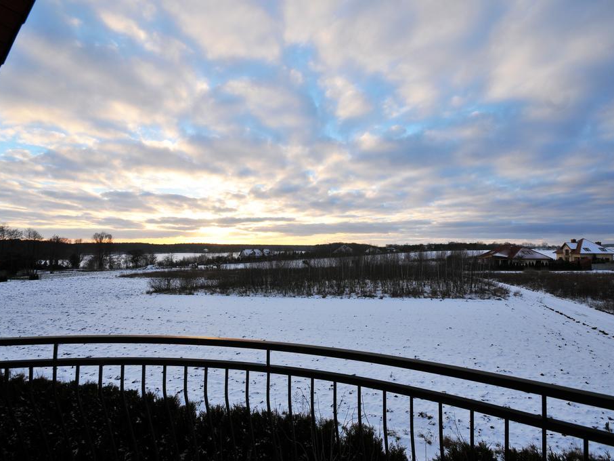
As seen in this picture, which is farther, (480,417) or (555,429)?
(480,417)

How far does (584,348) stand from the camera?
38.6ft

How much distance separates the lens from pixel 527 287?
31391mm

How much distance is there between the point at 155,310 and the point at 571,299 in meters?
32.0

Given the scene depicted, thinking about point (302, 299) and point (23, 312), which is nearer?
point (23, 312)

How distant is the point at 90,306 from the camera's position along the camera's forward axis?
73.2ft

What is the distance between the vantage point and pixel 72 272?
63.0 meters

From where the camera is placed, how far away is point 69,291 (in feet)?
98.4

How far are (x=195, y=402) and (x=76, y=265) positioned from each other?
297ft

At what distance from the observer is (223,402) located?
6.59 metres

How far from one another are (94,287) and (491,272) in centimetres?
5423

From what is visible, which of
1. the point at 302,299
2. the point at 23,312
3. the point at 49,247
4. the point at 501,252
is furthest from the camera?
the point at 49,247

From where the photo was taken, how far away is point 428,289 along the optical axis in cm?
2919

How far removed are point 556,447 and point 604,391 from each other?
4820mm

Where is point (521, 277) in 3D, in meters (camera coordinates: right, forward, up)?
(26.52, 37.15, -5.79)

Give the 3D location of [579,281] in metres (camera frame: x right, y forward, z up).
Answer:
(27.09, 29.89, -4.99)

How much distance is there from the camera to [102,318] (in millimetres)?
17657

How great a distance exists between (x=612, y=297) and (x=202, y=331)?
99.0 feet

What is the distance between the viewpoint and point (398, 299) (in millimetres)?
24392

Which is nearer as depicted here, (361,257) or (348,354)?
(348,354)

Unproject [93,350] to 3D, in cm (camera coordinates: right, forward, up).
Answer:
(-780, 1087, -439)

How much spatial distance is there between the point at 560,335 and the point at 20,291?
140ft

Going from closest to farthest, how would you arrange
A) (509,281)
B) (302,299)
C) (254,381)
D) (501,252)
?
1. (254,381)
2. (302,299)
3. (509,281)
4. (501,252)
